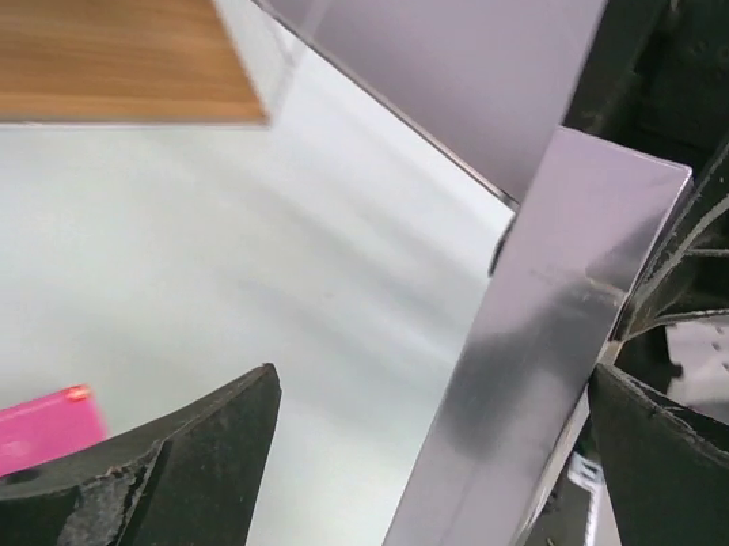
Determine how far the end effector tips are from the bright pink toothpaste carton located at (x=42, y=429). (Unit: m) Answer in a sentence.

The bright pink toothpaste carton located at (x=42, y=429) is located 0.259 m from the end effector's fingertips.

